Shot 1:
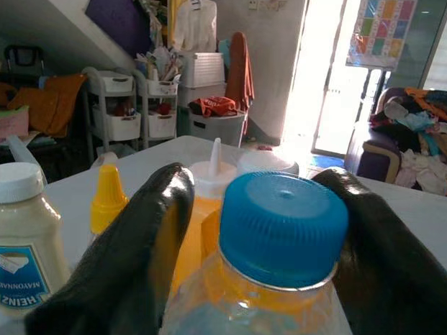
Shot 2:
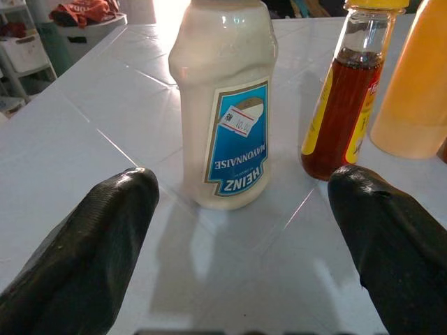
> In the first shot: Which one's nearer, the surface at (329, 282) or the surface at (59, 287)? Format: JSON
{"value": "surface at (329, 282)"}
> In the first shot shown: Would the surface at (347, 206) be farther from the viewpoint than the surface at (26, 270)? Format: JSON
{"value": false}
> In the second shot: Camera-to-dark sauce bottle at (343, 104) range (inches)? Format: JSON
{"value_in": 6.9}
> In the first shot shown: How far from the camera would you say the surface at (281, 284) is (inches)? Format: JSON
{"value_in": 2.6}
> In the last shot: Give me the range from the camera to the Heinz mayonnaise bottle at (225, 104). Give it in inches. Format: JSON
{"value_in": 5.3}
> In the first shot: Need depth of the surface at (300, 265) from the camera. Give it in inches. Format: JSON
{"value_in": 2.5}
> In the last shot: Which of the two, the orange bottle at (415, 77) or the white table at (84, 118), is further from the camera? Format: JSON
{"value": "white table"}
